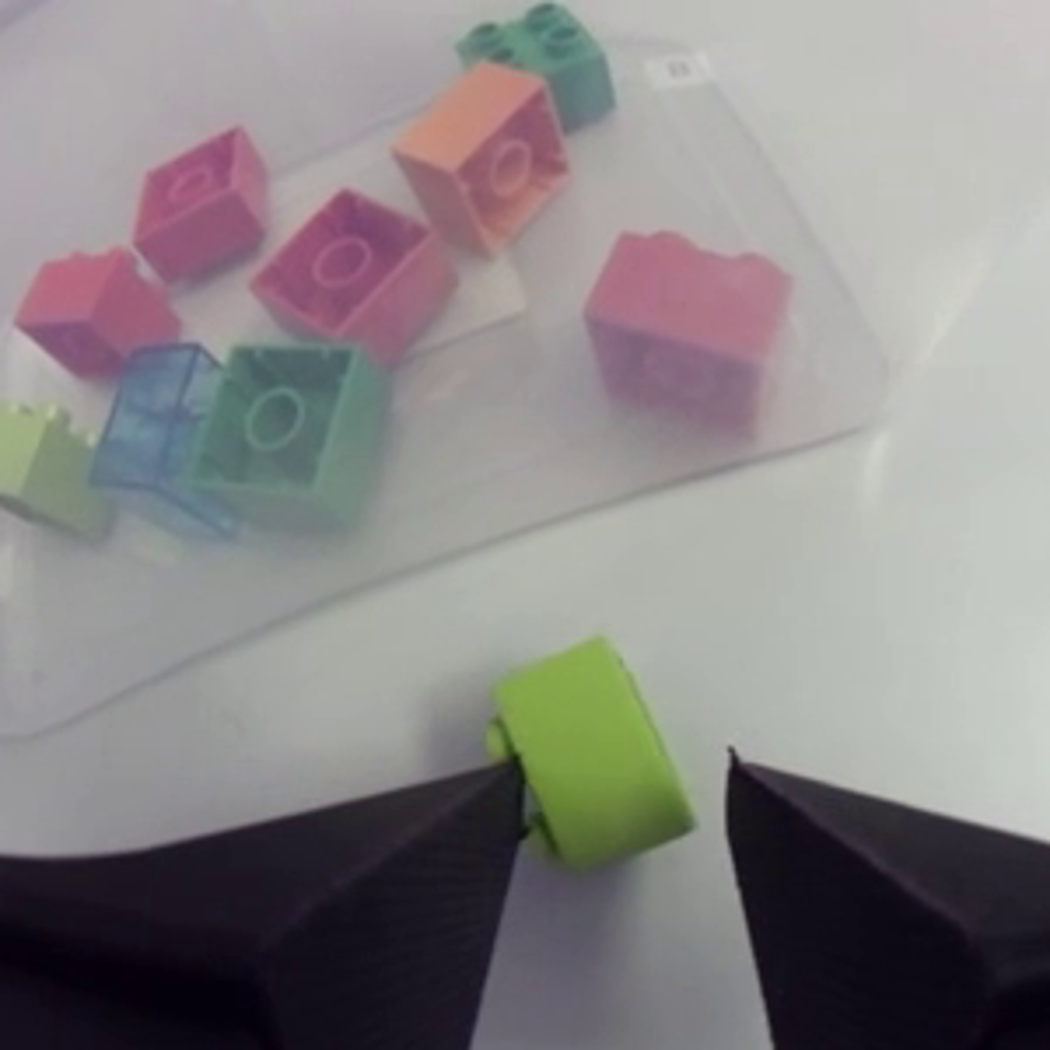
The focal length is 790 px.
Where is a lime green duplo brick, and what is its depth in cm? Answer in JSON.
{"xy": [572, 729], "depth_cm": 10.3}
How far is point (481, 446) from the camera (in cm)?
15.9
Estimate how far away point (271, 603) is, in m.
0.155
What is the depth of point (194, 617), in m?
0.157
